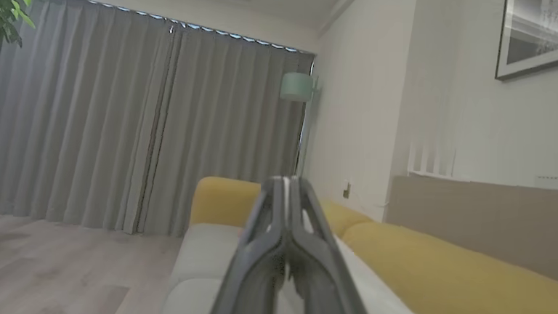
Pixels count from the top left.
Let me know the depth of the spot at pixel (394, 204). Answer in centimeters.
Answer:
169.2 cm
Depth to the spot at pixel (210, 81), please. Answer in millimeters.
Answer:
3532 mm
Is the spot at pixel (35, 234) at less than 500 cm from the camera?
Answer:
Yes
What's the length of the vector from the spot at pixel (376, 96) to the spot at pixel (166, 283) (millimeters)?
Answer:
1713 mm
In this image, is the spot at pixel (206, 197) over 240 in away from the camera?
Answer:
No
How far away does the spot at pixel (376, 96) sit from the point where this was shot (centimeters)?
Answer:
207.7 cm
